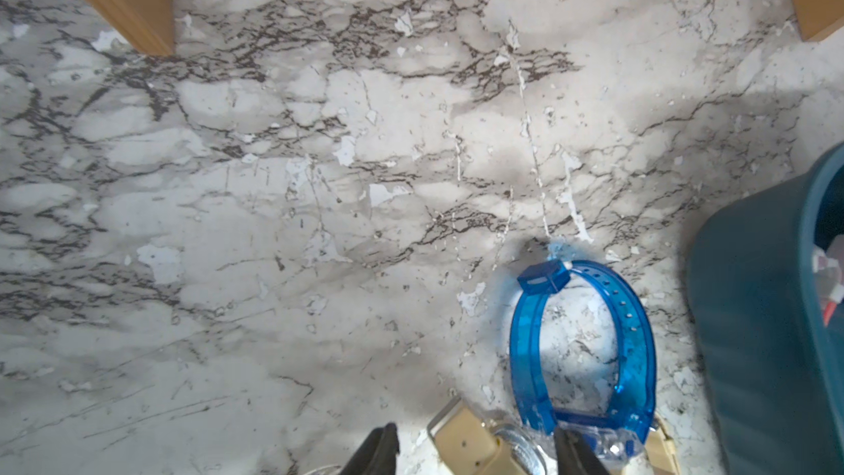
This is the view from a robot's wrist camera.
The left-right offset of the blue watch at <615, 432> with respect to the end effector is 5.8 cm to the right.
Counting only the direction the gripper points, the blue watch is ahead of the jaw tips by 3.1 cm.
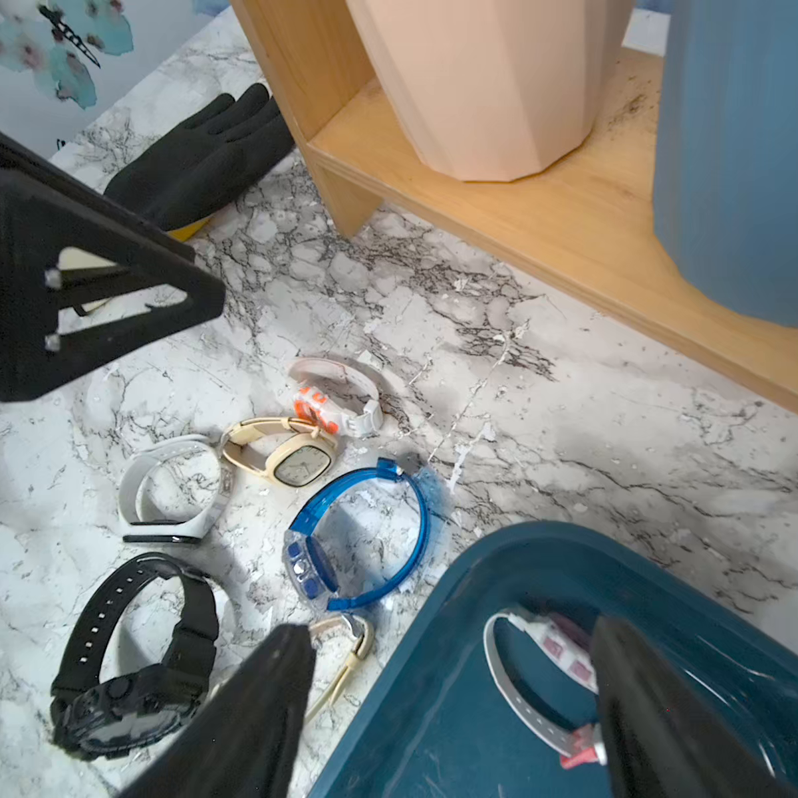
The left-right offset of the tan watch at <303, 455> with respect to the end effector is 7.7 cm to the left.
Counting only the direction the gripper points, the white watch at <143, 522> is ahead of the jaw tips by 14.1 cm.
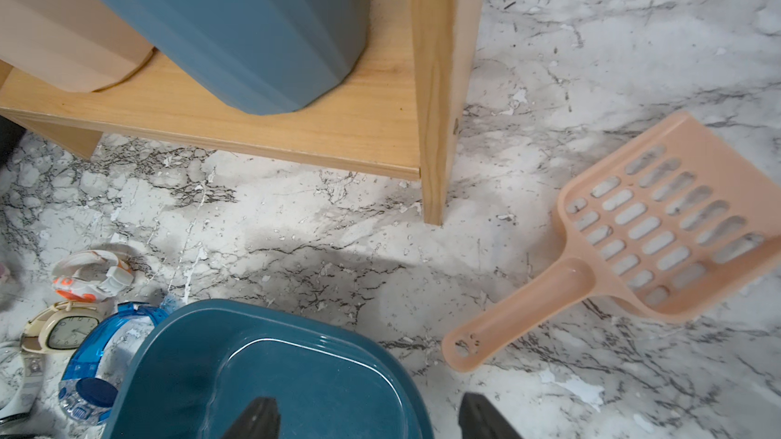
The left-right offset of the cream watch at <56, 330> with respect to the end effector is 22.8 cm to the left.
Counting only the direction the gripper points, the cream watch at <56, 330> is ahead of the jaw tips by 11.5 cm.
